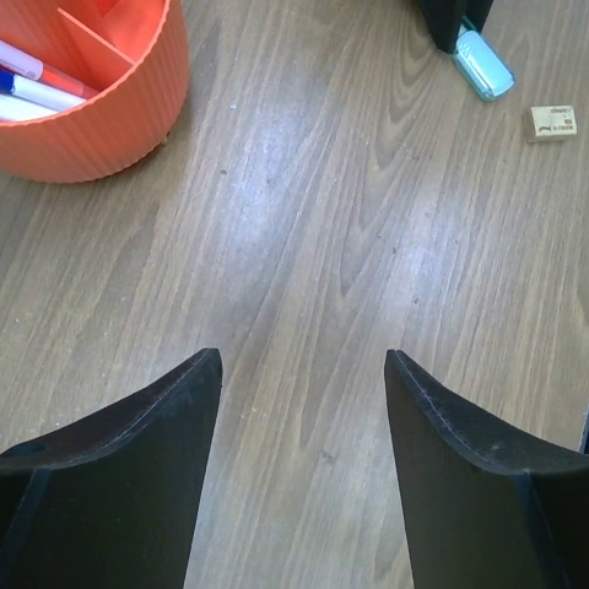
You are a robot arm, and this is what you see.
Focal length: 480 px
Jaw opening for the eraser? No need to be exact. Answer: 24 millimetres
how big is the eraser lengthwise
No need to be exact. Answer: 35 millimetres
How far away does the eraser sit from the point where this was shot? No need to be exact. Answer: 334 millimetres
